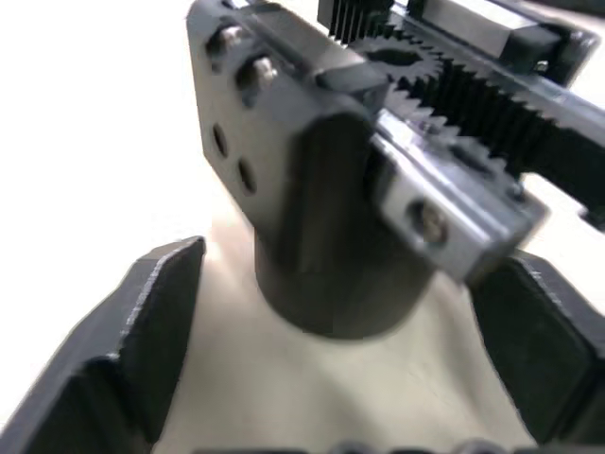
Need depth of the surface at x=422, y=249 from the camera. approximately 6 cm
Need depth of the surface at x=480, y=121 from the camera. approximately 7 cm
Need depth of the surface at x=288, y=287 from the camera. approximately 9 cm
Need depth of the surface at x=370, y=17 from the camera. approximately 8 cm
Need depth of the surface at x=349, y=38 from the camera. approximately 9 cm
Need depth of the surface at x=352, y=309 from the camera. approximately 9 cm
